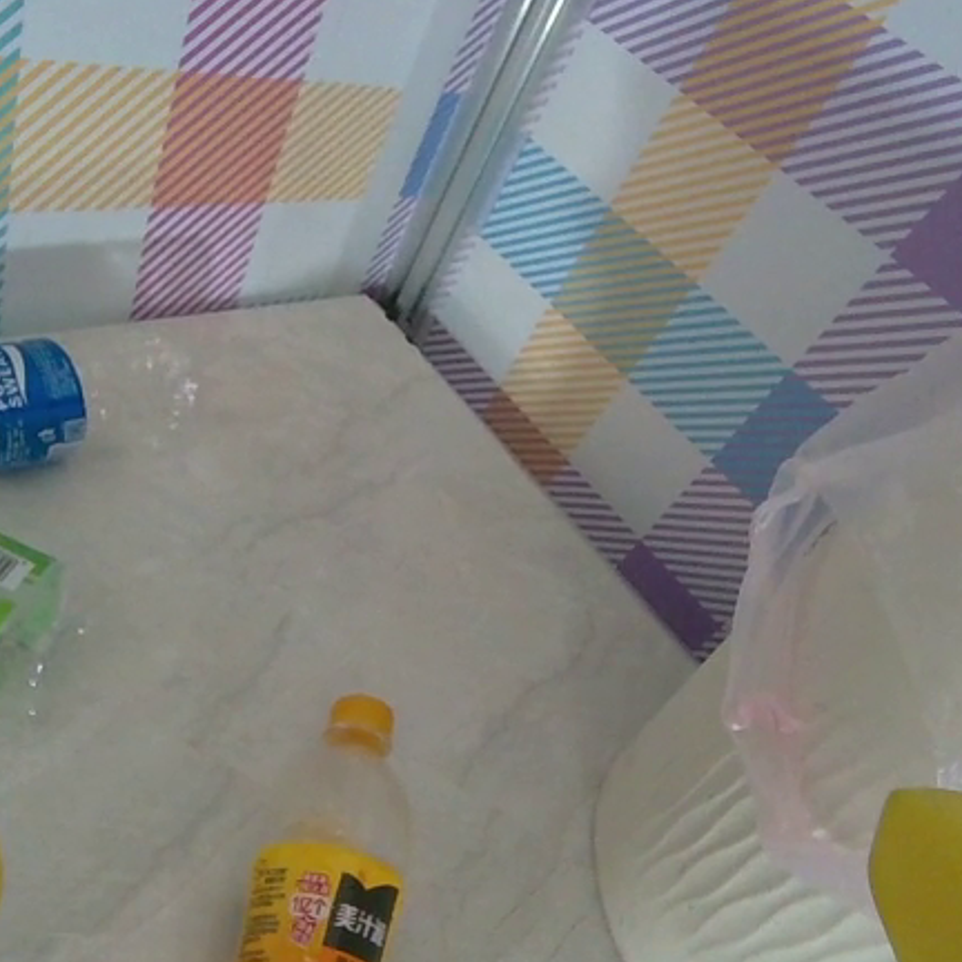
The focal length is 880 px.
Q1. Which way should I jog the tool to line it up with the blue-labelled bottle near (16, 404), left or right? Answer in a sentence.
A1. To grasp the blue-labelled bottle near (16, 404), the jaws have to slide left.

Q2. In the gripper's camera frame: up or down to point at the label near (321, 911)? Answer in a sentence.
A2. In the gripper's camera frame, the direction toward the label near (321, 911) is down.

Q3. What's the distance from my viewpoint to the blue-labelled bottle near (16, 404)? Answer in a sentence.
A3. Relative to the camera, the blue-labelled bottle near (16, 404) sits at a depth of 424 millimetres.

Q4. How far forward of the tool tip is the label near (321, 911), along the tool axis? Answer in a sentence.
A4. Along the tool axis, the label near (321, 911) sits beyond the tool tip by 154 millimetres.

Q5. need to line the fingers up with the label near (321, 911), which way, left or right? Answer in a sentence.
A5. For alignment with the label near (321, 911), the direction of travel is left.

